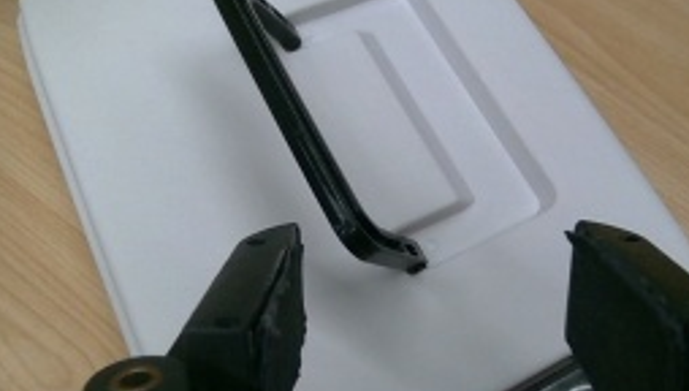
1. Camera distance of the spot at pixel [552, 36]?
25.4 centimeters or so.
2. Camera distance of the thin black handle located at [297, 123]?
15.9 centimeters or so.
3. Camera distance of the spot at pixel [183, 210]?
19.2 centimeters or so.
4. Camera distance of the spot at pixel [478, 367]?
16.9 centimeters or so.
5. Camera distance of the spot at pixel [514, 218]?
19.3 centimeters or so.
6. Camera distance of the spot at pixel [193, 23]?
22.4 centimeters or so.
